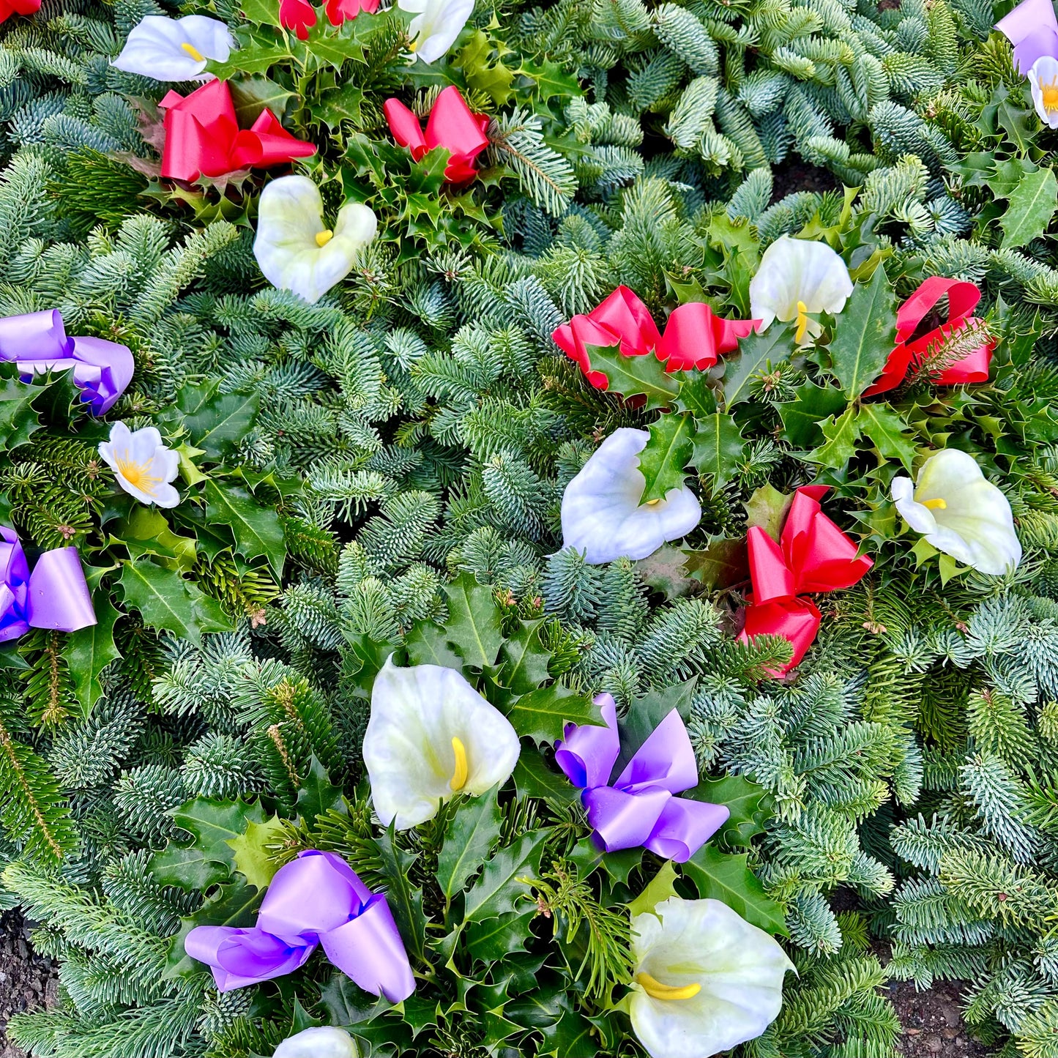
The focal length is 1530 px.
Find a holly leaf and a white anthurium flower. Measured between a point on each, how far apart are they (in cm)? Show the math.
Holly leaf: at (865, 334), depth ≈ 93.9 cm
White anthurium flower: at (430, 742), depth ≈ 81.6 cm
Offset across the image ≈ 34.7 cm
Depth offset = 93.9 − 81.6 = 12.3 cm
Straight-line distance = √(offset across the image² + depth offset²) = √(34.7² + 12.3²) = 36.8 cm
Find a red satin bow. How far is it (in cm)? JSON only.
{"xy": [644, 335], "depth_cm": 97.0}
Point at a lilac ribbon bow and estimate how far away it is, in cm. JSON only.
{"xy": [309, 925], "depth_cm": 76.4}
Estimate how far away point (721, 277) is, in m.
0.992
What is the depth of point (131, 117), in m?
1.059
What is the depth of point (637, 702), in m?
0.874
